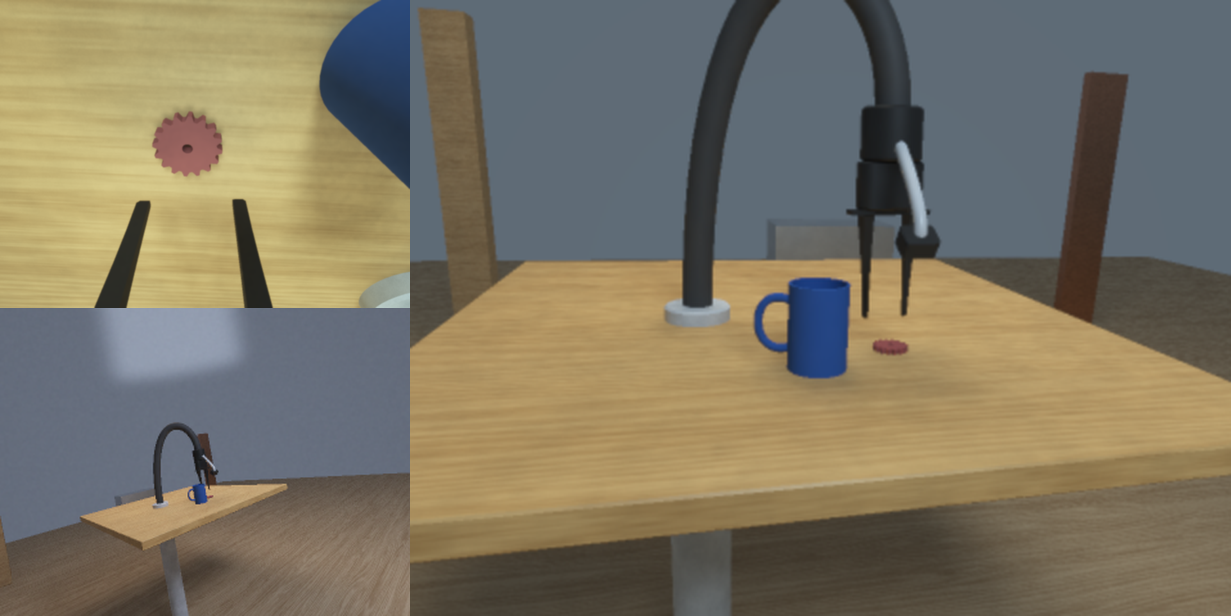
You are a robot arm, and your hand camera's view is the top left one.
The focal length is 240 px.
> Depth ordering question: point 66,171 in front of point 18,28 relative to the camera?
no
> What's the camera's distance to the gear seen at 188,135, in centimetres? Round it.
14 cm.
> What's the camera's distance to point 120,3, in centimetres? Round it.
11 cm.
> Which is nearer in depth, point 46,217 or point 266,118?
point 266,118
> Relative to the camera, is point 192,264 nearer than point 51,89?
no
